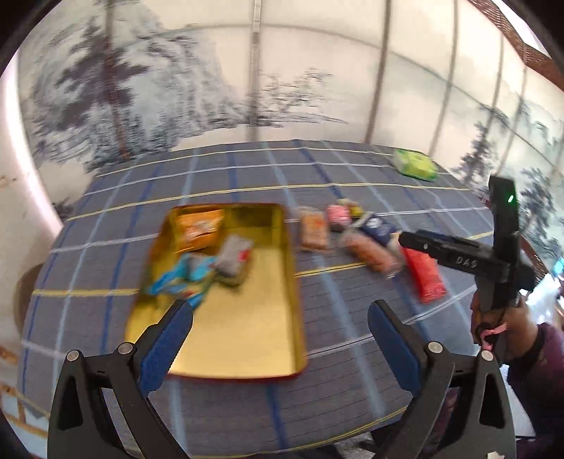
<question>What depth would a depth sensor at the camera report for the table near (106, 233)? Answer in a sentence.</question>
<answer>The camera is separated from the table near (106, 233) by 320 millimetres.</answer>
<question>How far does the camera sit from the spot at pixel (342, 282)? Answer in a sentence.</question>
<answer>The spot at pixel (342, 282) has a depth from the camera of 286 millimetres.</answer>
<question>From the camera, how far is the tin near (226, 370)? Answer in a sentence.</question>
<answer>The distance between the camera and the tin near (226, 370) comes out to 195 millimetres.</answer>
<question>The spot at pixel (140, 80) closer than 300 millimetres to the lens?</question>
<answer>No.</answer>
